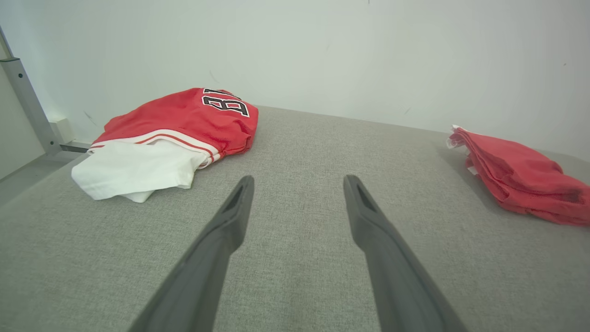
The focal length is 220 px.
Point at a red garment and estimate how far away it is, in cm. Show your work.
Location: (199, 118)
Opposite edges: (121, 115), (254, 135)
Size in pixels = √((254 - 121)² + (135 - 115)²) = 134 px
Physical size ≈ 19.0 cm
Distance from the camera = focal length × physical size / size in pixels = 220 × 19.0 / 134 = 31.2 cm
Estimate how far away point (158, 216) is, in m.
0.219
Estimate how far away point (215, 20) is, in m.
0.571
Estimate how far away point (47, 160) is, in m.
0.712
